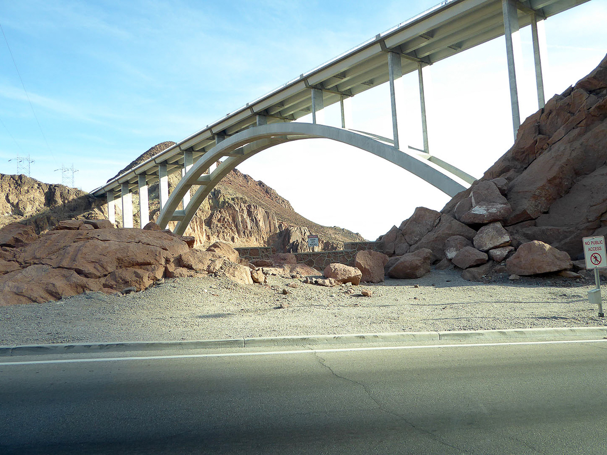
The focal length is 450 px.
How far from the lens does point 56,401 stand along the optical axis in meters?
4.01

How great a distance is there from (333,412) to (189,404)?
124cm

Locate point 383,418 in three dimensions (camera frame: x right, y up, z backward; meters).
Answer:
(0.62, -1.48, -3.48)

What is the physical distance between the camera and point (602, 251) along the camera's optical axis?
7541mm

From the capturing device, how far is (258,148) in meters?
33.1

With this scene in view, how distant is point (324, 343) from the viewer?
251 inches

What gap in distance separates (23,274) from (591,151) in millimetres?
15210

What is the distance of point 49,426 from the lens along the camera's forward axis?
3.46m

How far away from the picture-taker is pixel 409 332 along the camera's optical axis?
6.73 m

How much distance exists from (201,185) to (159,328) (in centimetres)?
3251

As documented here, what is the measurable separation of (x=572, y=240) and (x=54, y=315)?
41.4 feet

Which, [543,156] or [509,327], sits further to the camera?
[543,156]

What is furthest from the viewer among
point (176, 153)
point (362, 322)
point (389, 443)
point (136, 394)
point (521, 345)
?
point (176, 153)

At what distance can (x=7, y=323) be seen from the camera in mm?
7887

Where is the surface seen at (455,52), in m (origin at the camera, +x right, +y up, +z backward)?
(7.00, 8.02, -20.46)

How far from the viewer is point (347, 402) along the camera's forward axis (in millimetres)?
3852

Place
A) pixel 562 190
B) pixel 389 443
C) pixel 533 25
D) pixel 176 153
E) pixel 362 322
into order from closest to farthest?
pixel 389 443 → pixel 362 322 → pixel 562 190 → pixel 533 25 → pixel 176 153

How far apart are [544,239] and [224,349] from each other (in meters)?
10.2

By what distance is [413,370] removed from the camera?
15.8 ft

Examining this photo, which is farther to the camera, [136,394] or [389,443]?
[136,394]

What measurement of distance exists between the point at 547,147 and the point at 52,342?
1421cm

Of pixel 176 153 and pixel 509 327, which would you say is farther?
pixel 176 153

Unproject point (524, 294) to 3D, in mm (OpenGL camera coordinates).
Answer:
(4941, -1505, -9902)
